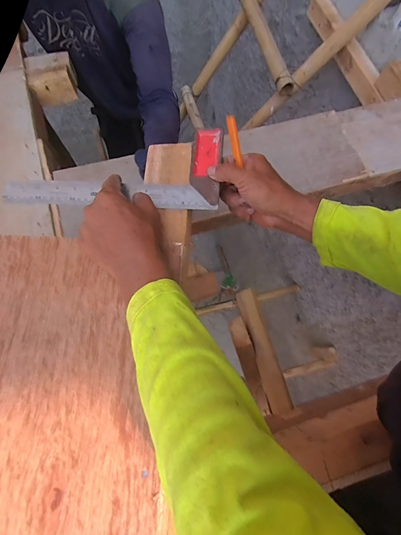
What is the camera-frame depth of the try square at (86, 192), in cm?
38.4
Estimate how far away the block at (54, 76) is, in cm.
77.5
